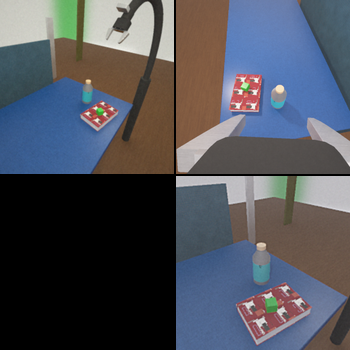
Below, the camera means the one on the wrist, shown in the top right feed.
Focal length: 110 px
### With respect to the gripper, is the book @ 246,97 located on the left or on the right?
The answer is left.

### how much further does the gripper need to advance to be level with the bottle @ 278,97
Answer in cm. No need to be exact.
27 centimeters along the approach axis.

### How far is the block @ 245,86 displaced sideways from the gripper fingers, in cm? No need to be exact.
Something like 15 centimeters to the left.

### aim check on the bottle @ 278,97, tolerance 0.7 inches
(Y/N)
N

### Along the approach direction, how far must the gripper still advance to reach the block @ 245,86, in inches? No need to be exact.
14 inches along the approach axis.

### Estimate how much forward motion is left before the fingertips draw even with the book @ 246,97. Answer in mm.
357 millimeters along the approach axis.

